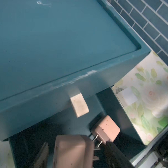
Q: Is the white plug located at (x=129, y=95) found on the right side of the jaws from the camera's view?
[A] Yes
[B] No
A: A
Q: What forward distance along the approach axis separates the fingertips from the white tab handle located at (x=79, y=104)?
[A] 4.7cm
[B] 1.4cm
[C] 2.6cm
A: C
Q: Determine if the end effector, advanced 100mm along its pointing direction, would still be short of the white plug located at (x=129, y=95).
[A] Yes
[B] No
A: A
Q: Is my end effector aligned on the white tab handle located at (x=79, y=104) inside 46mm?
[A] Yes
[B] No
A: A
